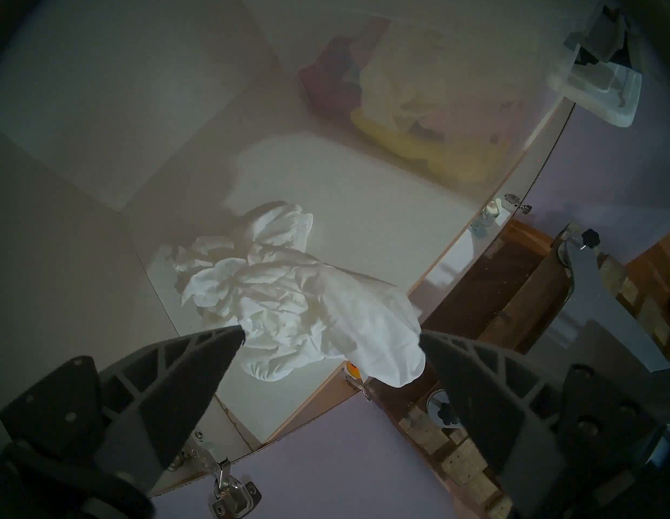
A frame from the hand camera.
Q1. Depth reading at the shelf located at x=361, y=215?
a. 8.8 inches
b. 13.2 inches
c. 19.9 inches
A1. b

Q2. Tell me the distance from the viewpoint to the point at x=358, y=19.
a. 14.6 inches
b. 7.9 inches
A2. b

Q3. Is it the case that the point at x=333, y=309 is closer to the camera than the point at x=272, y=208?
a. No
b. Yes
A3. b

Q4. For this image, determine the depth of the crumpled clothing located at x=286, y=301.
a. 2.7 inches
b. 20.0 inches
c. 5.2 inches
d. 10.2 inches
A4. d

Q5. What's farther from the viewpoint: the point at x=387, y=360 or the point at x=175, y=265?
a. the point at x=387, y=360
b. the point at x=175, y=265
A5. b

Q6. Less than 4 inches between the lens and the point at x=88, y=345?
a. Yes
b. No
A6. b

